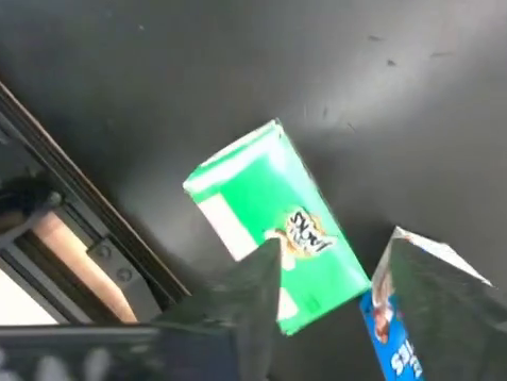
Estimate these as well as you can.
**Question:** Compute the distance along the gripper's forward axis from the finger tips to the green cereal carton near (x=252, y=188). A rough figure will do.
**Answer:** 1 in

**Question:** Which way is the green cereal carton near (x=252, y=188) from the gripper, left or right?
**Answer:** left

